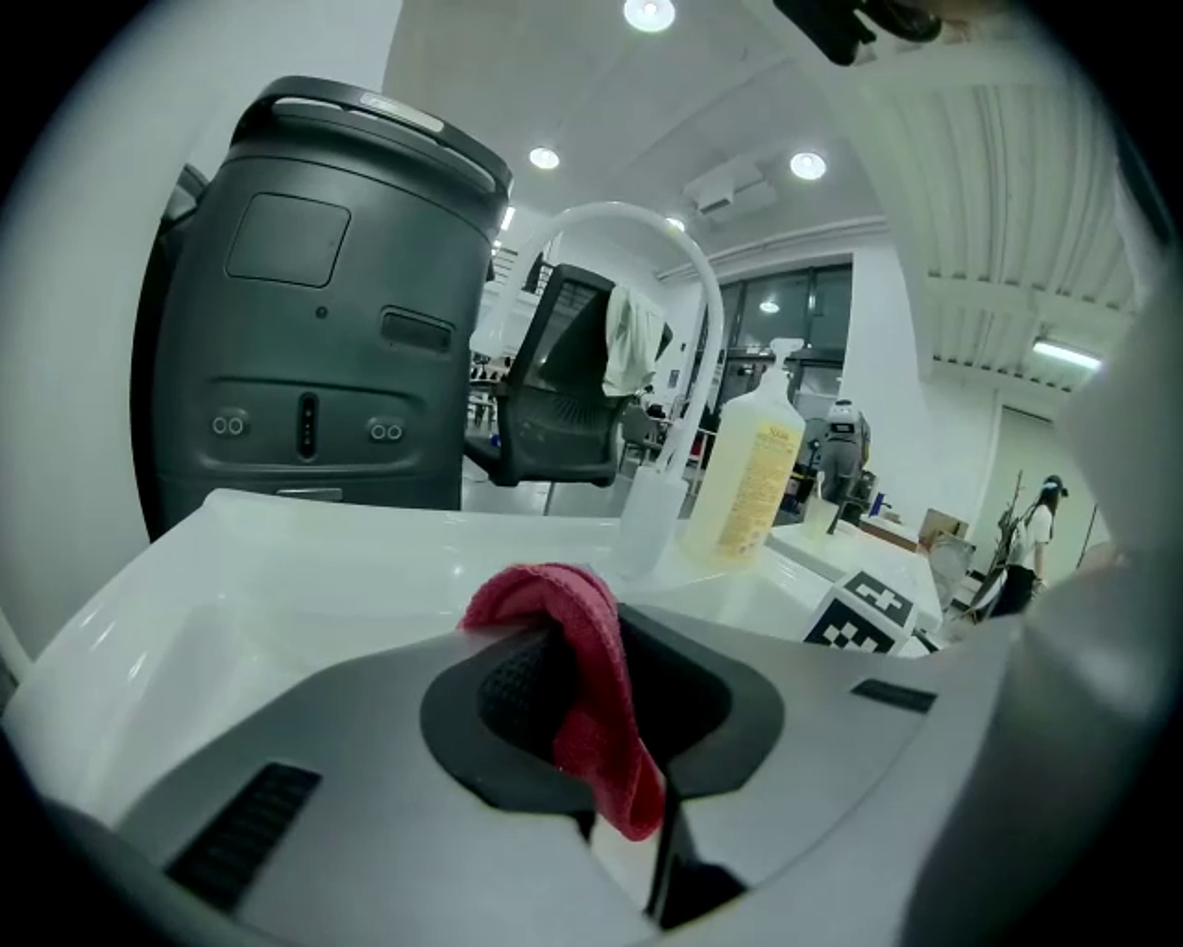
The cloth at (634, 324) is approximately 13.5 centimeters in width.
The z-distance from the camera to the bottle is 29.7 centimeters.
